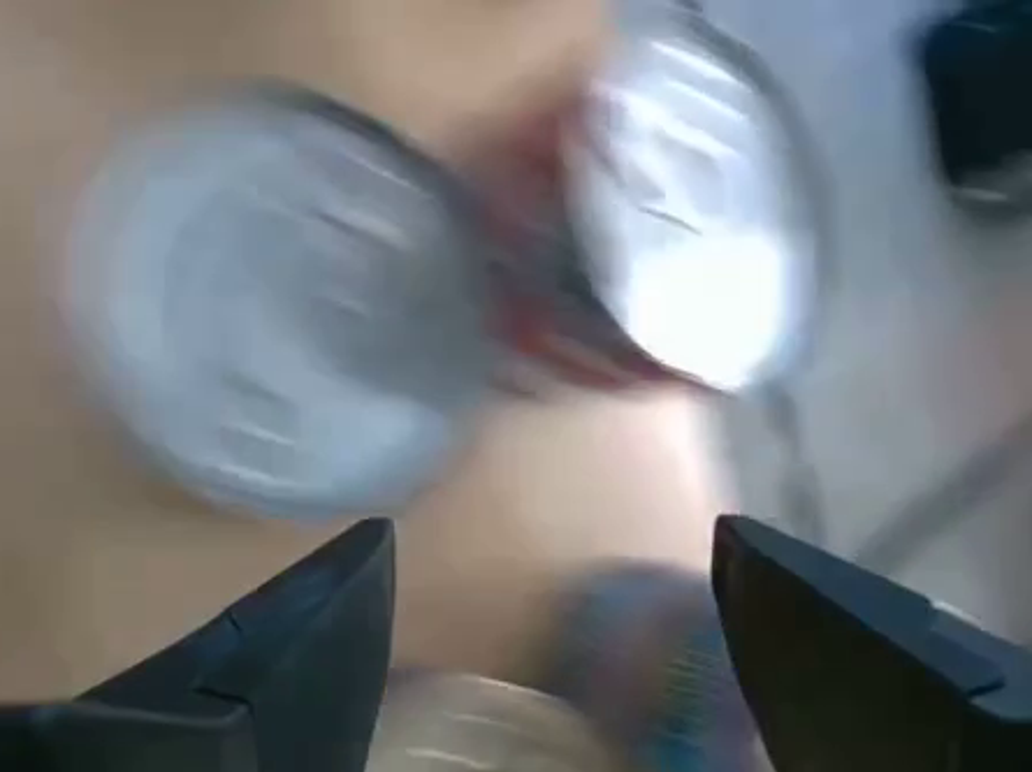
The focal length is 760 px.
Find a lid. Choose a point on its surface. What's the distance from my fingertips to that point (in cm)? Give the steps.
Where the fingertips would meet: at (569, 547), depth ≈ 10.9 cm
Lid: at (277, 302), depth ≈ 14.4 cm
Ahead = object depth - fingertip depth = 14.4 - 10.9 = 3.5 cm
Right of the fingertips ≈ -5.2 cm
Down from the fingertips ≈ -4.1 cm
Straight-line distance = √(ahead² + right² + down²) = √(3.5² + (-5.2)² + (-4.1)²) = 7.5 cm
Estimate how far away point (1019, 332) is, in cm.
249.9
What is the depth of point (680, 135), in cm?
16.5
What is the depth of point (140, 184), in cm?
13.0
